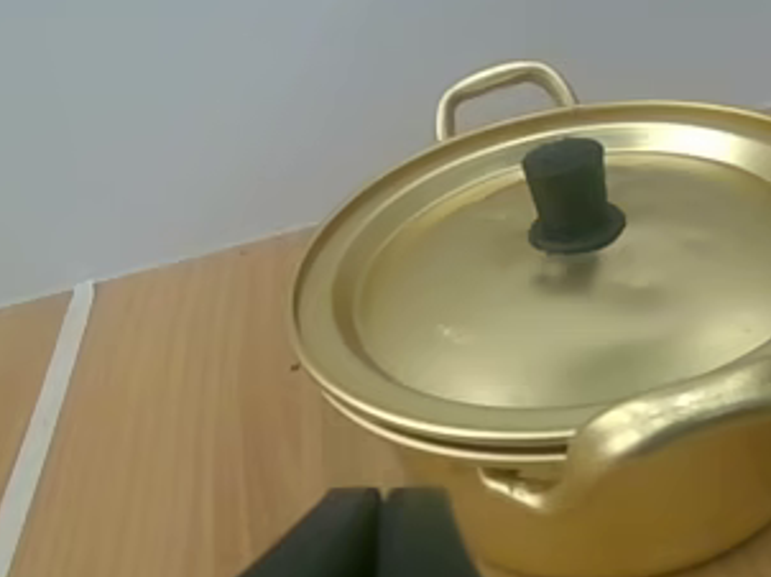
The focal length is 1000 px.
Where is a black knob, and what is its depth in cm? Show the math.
Position in the image: (578, 220)
Edges: (567, 138), (579, 252)
Apparent span = sqrt((579 - 567)^2 + (252 - 138)^2) = 115 px
Physical span ≈ 3.2 cm
Depth = focal length * physical span / apparent span = 1000 * 3.2 / 115 = 27.8 cm
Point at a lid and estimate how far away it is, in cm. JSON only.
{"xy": [471, 310], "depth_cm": 26.8}
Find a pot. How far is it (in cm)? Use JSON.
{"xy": [591, 310], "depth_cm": 25.6}
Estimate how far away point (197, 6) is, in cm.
42.8
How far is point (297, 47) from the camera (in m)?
0.445
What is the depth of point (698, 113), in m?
0.335
